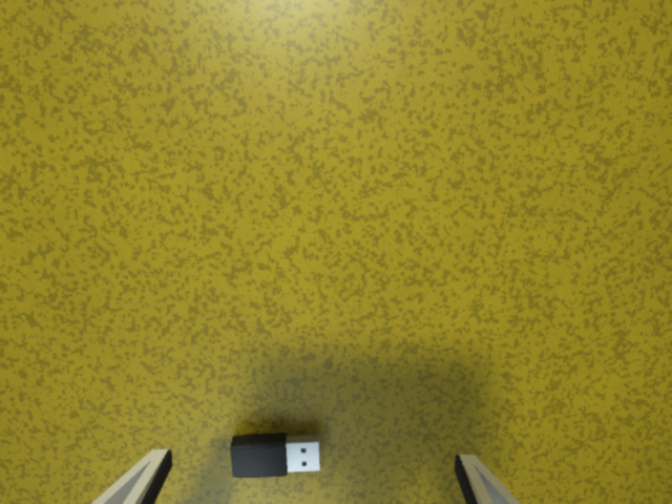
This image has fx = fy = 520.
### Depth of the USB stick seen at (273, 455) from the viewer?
18.2 centimeters or so.

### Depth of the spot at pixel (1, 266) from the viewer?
17.1 centimeters or so.

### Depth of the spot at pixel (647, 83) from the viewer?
16.3 centimeters or so.

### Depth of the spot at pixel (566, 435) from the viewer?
19.3 centimeters or so.

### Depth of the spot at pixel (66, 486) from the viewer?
19.2 centimeters or so.

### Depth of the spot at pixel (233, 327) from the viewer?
17.9 centimeters or so.

